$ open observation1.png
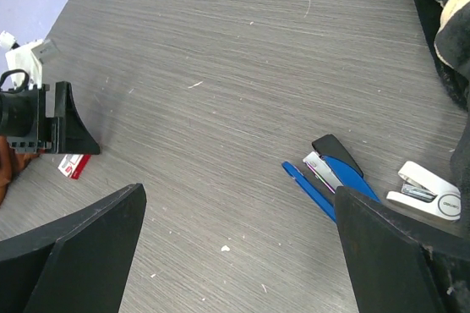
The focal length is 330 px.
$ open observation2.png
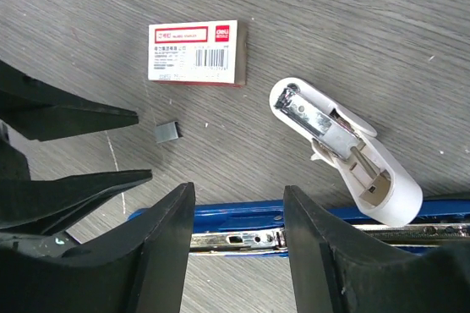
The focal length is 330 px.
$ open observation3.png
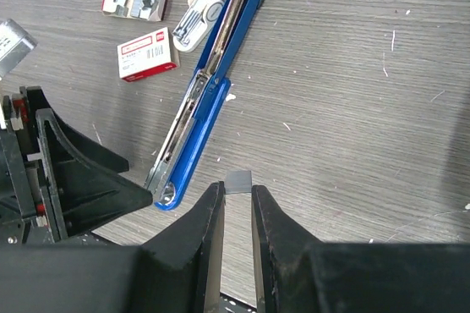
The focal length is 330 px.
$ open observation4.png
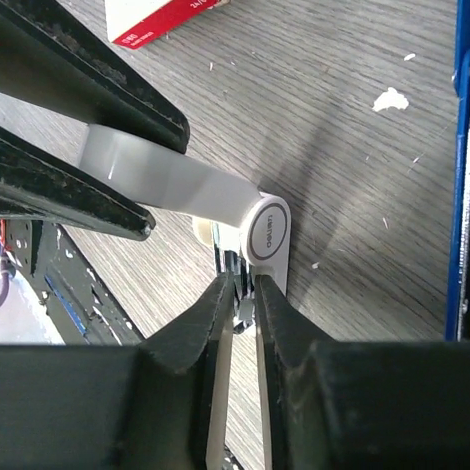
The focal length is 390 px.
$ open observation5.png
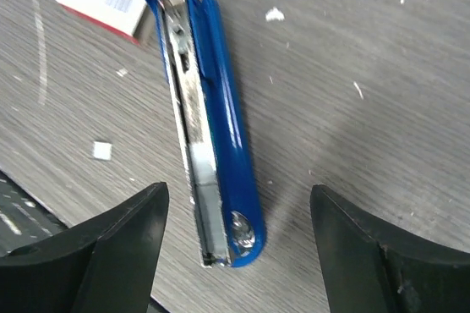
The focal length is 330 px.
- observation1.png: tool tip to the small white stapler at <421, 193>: 24.5 cm
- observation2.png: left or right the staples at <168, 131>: left
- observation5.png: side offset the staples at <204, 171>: left: 1.7 cm
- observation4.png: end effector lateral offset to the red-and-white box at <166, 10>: left: 3.2 cm
